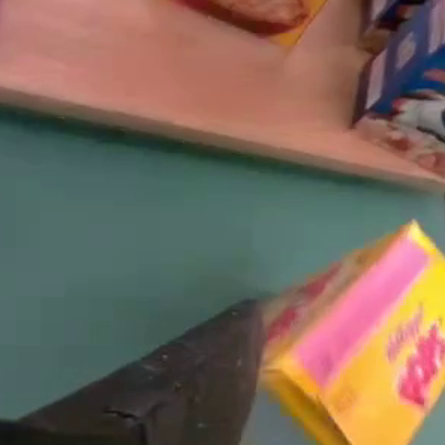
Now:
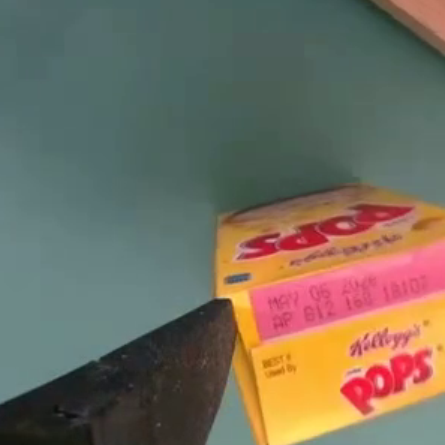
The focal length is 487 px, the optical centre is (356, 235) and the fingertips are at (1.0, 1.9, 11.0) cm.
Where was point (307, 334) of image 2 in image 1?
[353, 361]
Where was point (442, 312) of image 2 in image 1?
[425, 288]
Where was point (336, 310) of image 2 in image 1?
[361, 330]
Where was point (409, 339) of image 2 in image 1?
[419, 322]
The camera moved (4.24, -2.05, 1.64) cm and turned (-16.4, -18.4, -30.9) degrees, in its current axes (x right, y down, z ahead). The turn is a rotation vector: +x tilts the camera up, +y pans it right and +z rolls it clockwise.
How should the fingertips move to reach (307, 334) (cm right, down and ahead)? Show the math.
Match in image 1: (353, 361)
Lens distortion: small
Corrected for the turn = (353, 361) rotated by (16.4, 18.4, 30.9) degrees = (477, 249)
Disparity in x = 477 - 307 = 170 px
Pixels from centre = 477 - 356 = 121 px
Depth = (focal length × move right - pixels from centre × move ahead) / disparity = (487 × 4.24 - 121 × 1.64) / 170 = (2064.88 - 198.44) / 170 = 1866.44 / 170 = 11.0 cm
Right of the camera = (x - centre x) × depth / focal length = (307 - 356) × 11.0 / 487 = -1.1 cm
Down from the camera = (y - centre y) × depth / focal length = (334 - 235) × 11.0 / 487 = 2.2 cm
From the fingertips = (right, down, depth) - fingertips = (-1.1, 2.2, 11.0) - (1.0, 1.9, 11.0) = (-2.1, 0.3, 0.0) cm
Is that point where the fingertips would close? maybe
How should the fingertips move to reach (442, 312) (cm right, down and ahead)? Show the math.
Match in image 1: (425, 288)
Lens distortion: small
Corrected for the turn = (425, 288) rotated by (16.4, 18.4, 30.9) degrees = (587, 227)
Disparity in x = 587 - 442 = 145 px
Pixels from centre = 587 - 356 = 231 px
Depth = (focal length × move right - pixels from centre × move ahead) / disparity = (487 × 4.24 - 231 × 1.64) / 145 = (2064.88 - 378.84) / 145 = 1686.04 / 145 = 11.6 cm
Right of the camera = (x - centre x) × depth / focal length = (442 - 356) × 11.6 / 487 = 2.0 cm
Down from the camera = (y - centre y) × depth / focal length = (312 - 235) × 11.6 / 487 = 1.8 cm
From the fingertips = (right, down, depth) - fingertips = (2.0, 1.8, 11.6) - (1.0, 1.9, 11.0) = (1.0, -0.1, 0.6) cm
Is that point where the fingertips would close? maybe
